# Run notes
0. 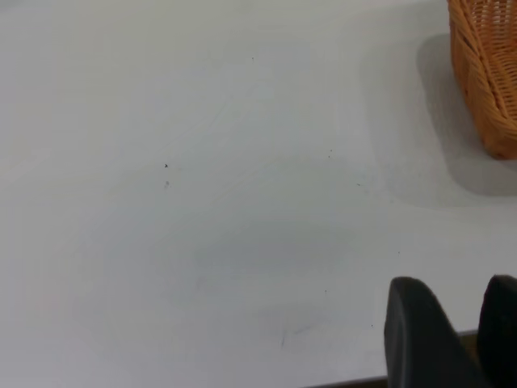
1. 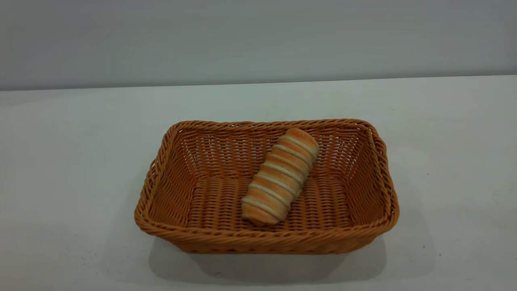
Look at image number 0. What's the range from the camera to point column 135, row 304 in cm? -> 43.8
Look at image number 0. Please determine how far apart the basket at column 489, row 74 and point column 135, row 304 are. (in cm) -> 36.5
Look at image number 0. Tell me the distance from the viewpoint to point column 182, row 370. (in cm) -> 40.8
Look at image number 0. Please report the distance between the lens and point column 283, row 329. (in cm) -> 41.8
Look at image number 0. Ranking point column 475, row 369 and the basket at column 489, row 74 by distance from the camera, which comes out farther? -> basket at column 489, row 74
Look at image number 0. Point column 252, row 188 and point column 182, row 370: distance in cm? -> 17.9
